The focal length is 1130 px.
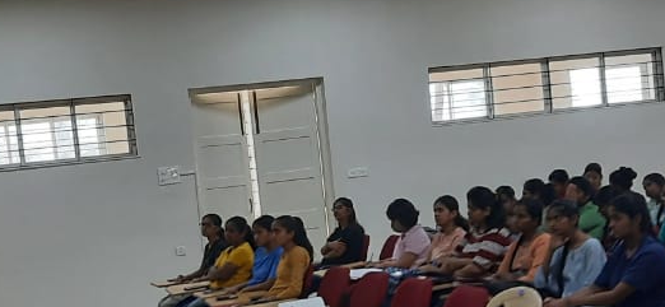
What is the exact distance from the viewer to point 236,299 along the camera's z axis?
740 centimetres

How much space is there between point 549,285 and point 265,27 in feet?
17.8

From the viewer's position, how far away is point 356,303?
20.7ft

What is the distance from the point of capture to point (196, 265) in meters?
10.5

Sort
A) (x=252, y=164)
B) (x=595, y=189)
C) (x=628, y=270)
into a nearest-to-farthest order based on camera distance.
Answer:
(x=628, y=270), (x=595, y=189), (x=252, y=164)

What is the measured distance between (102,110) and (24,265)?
5.26 feet

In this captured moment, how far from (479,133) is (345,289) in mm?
4971

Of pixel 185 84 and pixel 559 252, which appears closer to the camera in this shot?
pixel 559 252

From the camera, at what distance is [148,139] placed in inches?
409

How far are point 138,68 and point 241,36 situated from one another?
1.03 m

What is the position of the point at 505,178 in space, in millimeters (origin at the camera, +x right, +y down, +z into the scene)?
(1695, 260, 11379)

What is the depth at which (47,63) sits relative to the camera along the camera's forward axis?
33.2 feet

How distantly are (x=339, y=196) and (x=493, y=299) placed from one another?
20.1ft

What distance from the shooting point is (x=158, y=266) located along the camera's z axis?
10.4 meters

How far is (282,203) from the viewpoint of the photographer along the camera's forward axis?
432 inches

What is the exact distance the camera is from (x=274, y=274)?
300 inches

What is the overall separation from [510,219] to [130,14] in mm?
4922

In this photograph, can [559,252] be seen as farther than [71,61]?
No

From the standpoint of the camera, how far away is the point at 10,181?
1000 cm

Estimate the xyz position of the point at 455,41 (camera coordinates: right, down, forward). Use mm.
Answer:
(1190, -1087, 11328)

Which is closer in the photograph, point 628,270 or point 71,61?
point 628,270

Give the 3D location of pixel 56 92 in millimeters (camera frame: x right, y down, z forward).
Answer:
(-2485, -552, 10127)

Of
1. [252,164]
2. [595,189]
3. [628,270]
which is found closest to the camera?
[628,270]
